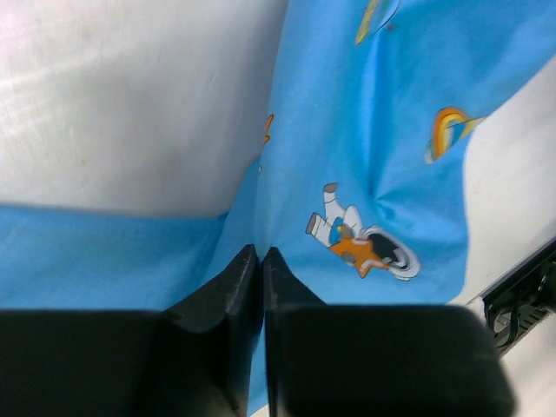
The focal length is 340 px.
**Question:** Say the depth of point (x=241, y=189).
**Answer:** about 18.8 centimeters

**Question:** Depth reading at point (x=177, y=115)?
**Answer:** about 16.3 centimeters

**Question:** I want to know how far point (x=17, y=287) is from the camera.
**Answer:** about 15.4 centimeters

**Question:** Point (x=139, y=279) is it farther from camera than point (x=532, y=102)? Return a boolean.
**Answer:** false

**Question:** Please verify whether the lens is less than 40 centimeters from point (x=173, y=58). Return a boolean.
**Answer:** true

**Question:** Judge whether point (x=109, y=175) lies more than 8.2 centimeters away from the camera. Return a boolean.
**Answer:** true

